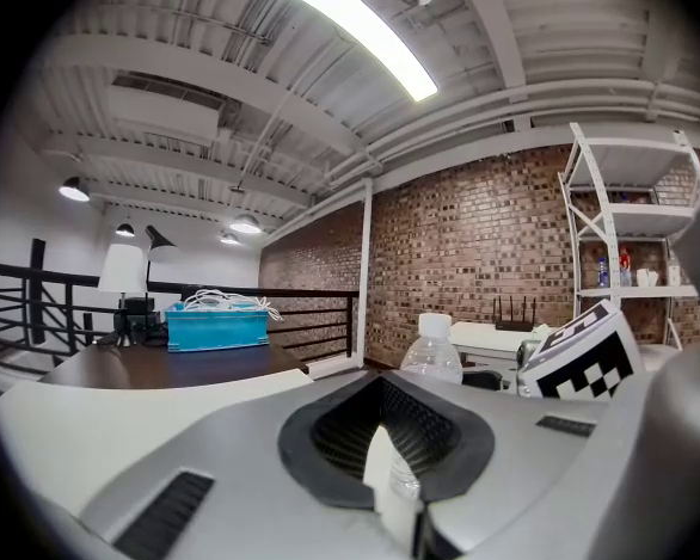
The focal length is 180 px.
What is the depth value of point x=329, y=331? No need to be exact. approx. 2.5 metres
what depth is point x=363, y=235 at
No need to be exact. approx. 2.1 metres
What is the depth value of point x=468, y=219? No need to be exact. approx. 1.4 metres
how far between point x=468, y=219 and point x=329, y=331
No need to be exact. approx. 2.2 metres
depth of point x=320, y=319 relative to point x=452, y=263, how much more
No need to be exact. approx. 1.2 metres
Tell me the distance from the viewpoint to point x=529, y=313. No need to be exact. approx. 1.0 metres
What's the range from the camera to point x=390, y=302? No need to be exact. approx. 1.9 metres
